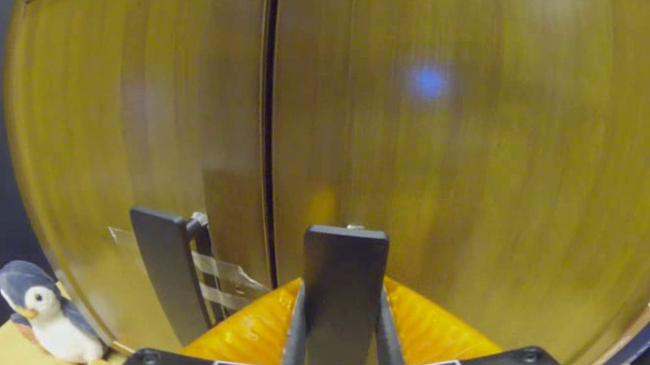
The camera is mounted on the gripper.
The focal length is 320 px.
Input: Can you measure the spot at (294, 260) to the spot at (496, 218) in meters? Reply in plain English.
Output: Around 0.104 m.
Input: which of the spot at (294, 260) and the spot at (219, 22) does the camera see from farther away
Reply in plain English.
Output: It's the spot at (294, 260).
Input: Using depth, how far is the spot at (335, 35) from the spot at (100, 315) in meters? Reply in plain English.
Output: About 0.404 m apart.
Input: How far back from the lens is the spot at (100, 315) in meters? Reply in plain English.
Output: Estimated at 0.274 m.
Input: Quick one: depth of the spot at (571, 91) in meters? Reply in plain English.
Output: Roughly 0.100 m from the viewpoint.
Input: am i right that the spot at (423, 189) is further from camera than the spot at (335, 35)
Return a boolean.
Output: True
